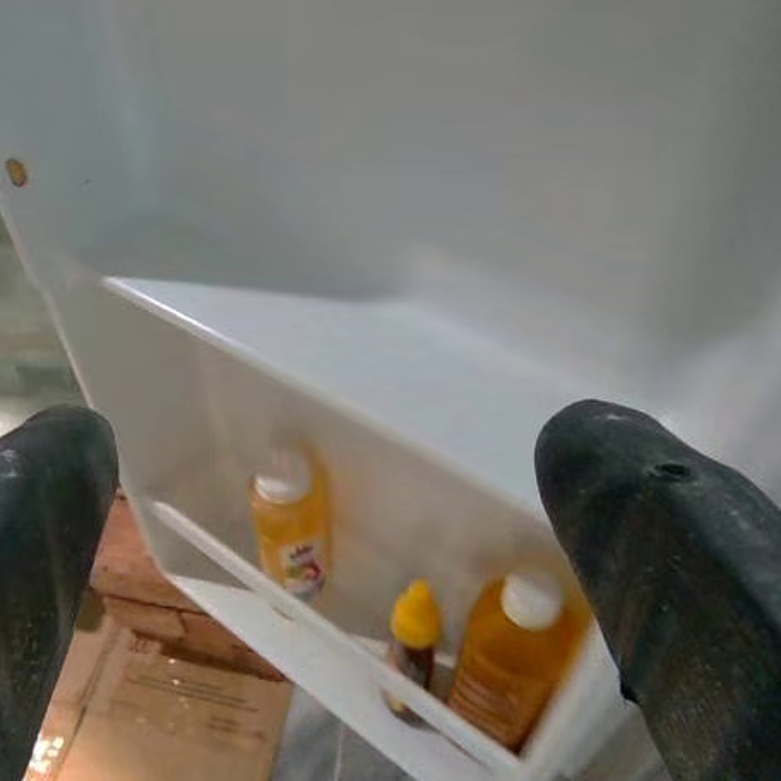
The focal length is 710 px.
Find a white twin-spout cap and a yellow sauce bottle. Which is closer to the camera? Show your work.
White twin-spout cap: at (531, 596), depth: about 38.4 cm
Yellow sauce bottle: at (288, 492), depth: about 48.9 cm
Depths: 38.4 < 48.9
Closer to the camera: white twin-spout cap
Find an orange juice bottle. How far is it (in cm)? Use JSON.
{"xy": [519, 631], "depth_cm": 39.6}
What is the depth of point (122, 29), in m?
0.344
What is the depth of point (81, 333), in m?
0.438
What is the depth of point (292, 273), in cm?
35.3
